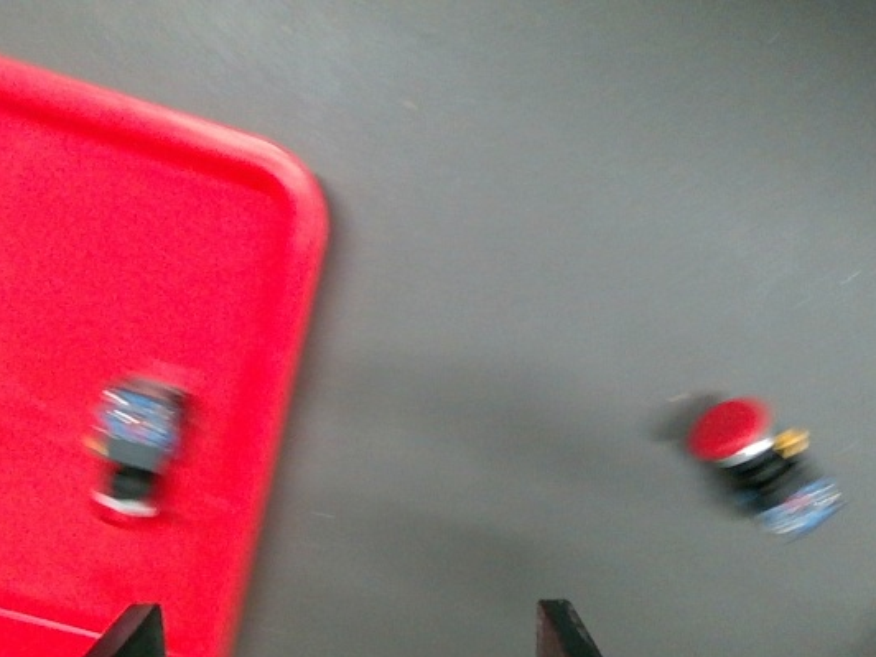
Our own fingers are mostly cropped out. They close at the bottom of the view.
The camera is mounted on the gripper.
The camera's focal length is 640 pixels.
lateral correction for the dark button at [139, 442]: left
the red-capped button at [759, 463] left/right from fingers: right: 20 cm
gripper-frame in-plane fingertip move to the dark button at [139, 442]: left: 12 cm / up: 3 cm
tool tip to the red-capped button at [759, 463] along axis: 16 cm
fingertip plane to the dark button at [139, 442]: 16 cm
